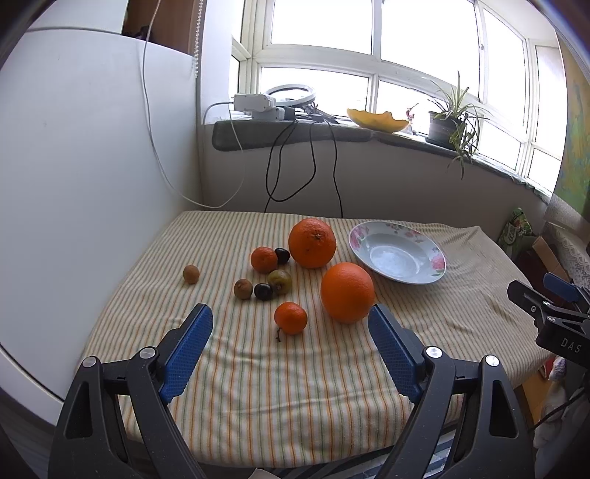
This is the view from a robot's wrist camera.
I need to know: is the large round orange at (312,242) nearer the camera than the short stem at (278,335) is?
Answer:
Nope
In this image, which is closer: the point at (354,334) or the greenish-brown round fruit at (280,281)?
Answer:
I'd say the point at (354,334).
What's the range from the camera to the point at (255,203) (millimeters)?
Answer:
It's about 627 mm away.
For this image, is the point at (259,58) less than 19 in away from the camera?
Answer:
Nope
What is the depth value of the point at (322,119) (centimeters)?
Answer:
54.9 cm or so.
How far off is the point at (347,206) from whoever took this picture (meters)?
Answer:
I'd say 0.639 m.
